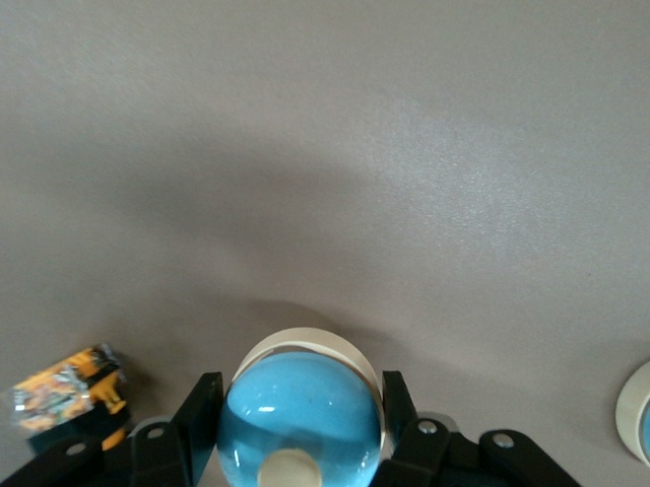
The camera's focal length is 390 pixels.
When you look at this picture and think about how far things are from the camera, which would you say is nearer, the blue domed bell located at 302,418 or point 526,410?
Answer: The closer one is the blue domed bell located at 302,418.
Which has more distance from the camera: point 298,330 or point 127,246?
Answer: Farther: point 127,246
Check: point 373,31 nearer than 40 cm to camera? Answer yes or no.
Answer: Yes
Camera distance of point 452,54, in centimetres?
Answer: Maybe 17 cm.
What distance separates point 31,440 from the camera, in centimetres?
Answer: I'd estimate 17 cm.
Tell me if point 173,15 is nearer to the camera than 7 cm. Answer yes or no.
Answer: No
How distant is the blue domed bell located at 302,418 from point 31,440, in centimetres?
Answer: roughly 13 cm
